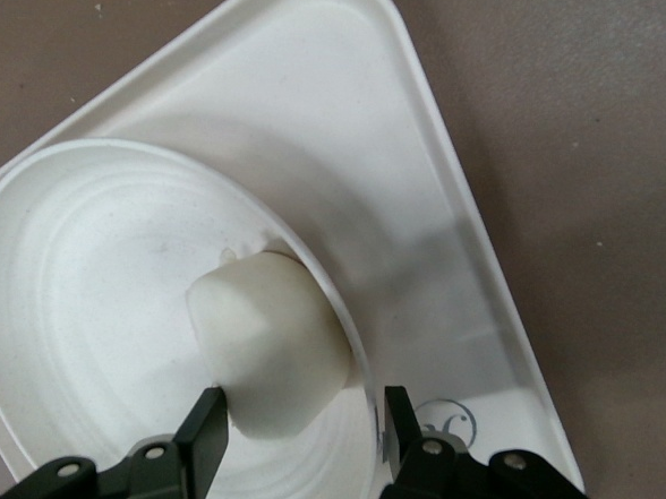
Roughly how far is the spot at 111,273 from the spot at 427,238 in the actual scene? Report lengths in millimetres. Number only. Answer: 148
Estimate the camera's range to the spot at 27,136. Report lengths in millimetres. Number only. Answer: 203
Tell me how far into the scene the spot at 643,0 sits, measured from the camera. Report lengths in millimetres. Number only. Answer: 118
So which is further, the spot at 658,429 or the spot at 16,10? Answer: spot at 16,10
